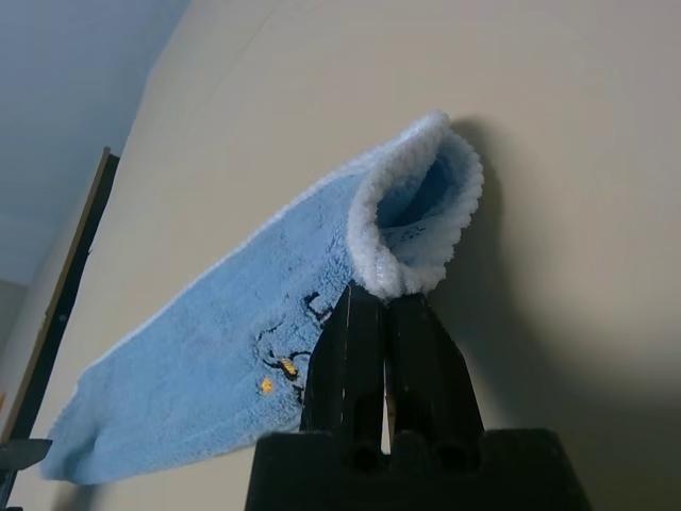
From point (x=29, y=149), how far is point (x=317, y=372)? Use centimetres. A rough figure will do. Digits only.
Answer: 187
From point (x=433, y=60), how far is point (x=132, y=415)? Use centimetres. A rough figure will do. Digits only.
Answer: 29
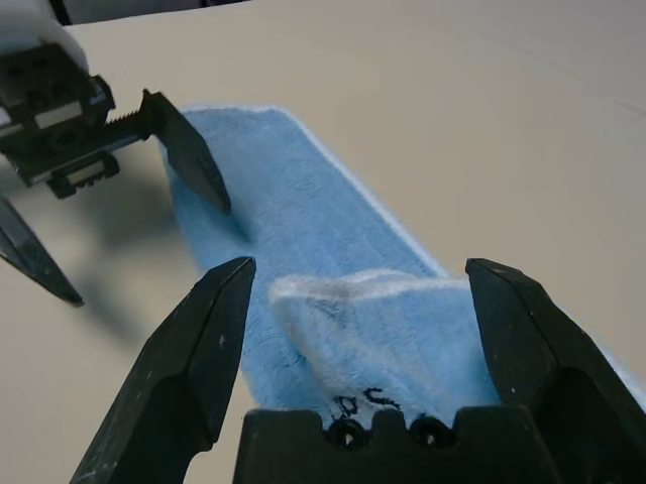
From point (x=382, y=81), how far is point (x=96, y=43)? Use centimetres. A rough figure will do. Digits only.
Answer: 32
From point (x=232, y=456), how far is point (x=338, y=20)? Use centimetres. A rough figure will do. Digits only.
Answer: 51
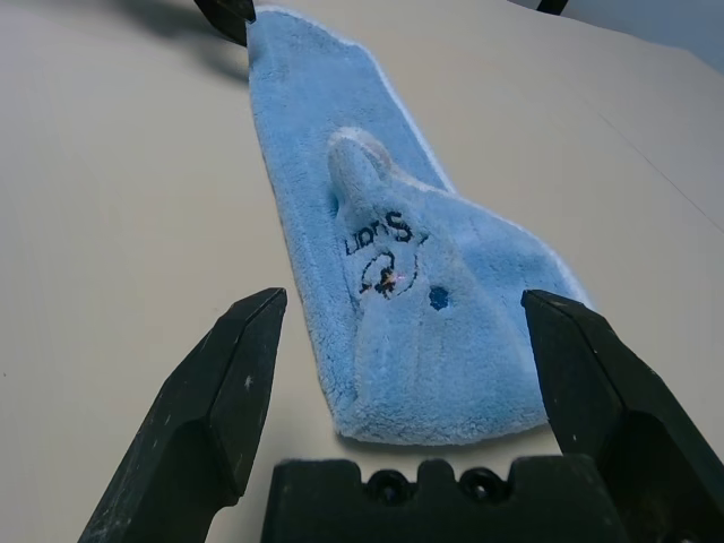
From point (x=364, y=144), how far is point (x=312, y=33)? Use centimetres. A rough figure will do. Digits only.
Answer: 19
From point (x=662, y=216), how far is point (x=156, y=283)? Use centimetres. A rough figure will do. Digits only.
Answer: 40
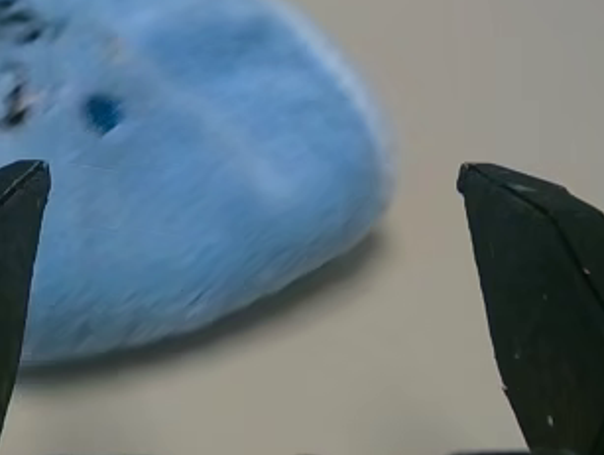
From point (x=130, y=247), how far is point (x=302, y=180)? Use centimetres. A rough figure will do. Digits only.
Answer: 5
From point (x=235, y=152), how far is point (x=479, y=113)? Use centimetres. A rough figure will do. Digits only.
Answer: 12
